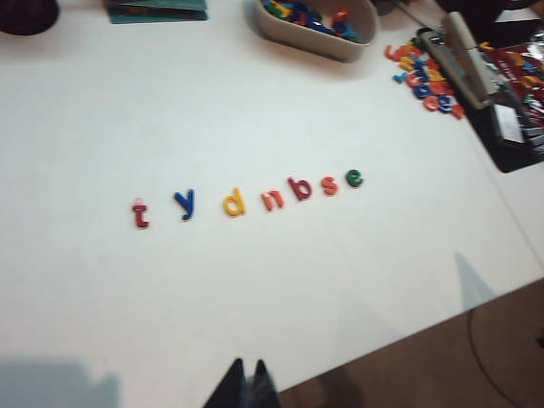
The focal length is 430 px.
Where along the depth axis is pixel (500, 348), counting from the camera? I need it in centimeters. -> ~137.3 cm
Is distance camera to pixel (483, 181) smaller than 130 cm? -> yes
Check which of pixel (267, 95) and pixel (118, 314) is farther from the camera. -> pixel (267, 95)
Compute the norm of the vector from pixel (59, 389) to pixel (112, 212). I need it in centimeters. -> ~16.9 cm
How far is pixel (53, 363) away from pixel (267, 95)? I need it in centimeters. -> ~39.3 cm
